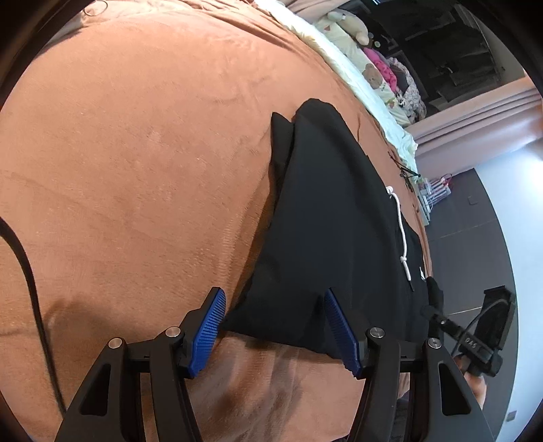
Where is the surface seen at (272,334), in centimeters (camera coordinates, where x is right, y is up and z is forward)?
(-0.1, -6.2, 12.0)

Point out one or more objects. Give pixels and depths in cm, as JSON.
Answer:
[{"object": "black garment", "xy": [333, 218], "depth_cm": 18.7}]

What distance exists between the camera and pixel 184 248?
113mm

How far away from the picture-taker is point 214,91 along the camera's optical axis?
0.547 ft

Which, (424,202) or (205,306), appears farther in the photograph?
(424,202)

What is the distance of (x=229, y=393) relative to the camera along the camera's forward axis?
0.098 metres

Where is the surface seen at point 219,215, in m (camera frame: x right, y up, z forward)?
(-0.037, 0.013, 0.136)

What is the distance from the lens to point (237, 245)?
0.458 feet

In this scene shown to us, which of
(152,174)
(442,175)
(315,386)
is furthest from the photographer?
(442,175)

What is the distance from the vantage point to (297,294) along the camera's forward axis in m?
0.134

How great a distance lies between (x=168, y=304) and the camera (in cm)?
9.7

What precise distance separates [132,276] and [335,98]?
61.3cm

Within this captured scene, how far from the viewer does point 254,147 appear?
18.1 centimetres

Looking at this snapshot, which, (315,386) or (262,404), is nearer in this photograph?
(262,404)

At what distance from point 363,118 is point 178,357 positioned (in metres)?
0.819

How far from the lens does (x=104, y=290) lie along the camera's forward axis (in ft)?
0.245

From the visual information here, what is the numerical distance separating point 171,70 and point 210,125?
82 millimetres

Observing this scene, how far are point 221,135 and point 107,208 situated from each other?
0.364 ft
